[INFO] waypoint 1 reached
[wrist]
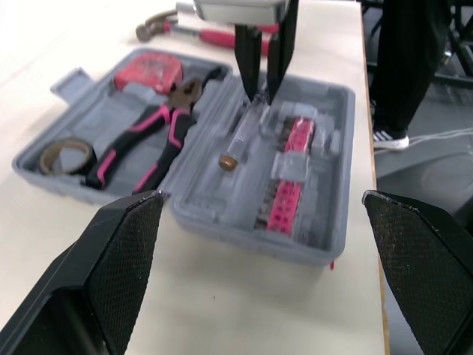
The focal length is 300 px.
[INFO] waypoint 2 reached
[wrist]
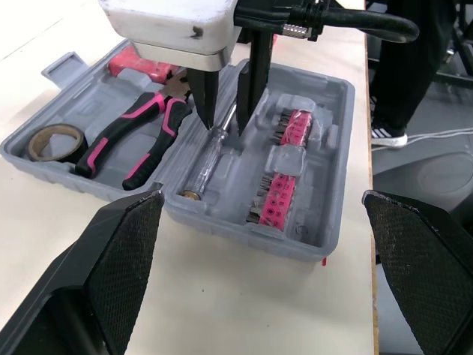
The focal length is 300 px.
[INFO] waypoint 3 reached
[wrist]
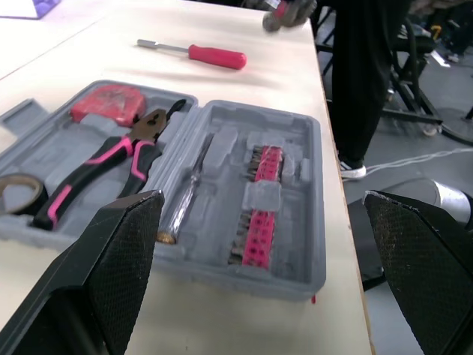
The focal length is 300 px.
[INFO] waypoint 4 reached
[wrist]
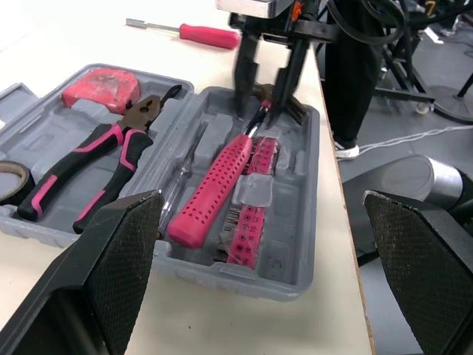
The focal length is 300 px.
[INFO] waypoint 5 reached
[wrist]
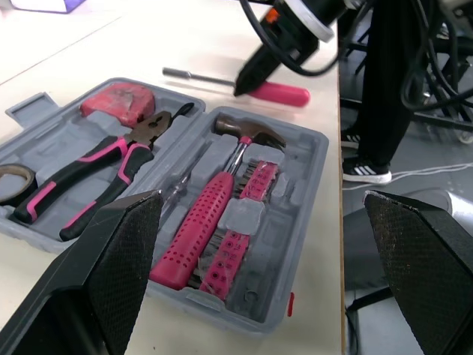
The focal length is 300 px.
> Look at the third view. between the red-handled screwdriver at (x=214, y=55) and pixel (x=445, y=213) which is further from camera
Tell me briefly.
Farther: the red-handled screwdriver at (x=214, y=55)
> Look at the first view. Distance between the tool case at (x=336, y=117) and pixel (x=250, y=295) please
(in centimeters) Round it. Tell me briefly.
Around 19 cm, point to point.
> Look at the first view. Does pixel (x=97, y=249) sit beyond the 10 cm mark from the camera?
No.
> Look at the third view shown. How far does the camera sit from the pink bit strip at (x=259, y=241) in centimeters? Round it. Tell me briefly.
Close to 19 cm.
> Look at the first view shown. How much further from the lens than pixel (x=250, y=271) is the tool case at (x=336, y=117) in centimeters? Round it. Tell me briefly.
By about 9 cm.
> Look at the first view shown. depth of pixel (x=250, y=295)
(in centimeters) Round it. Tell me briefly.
18 cm, roughly.
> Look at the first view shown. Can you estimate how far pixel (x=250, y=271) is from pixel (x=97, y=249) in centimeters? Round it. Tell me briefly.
Roughly 14 cm.
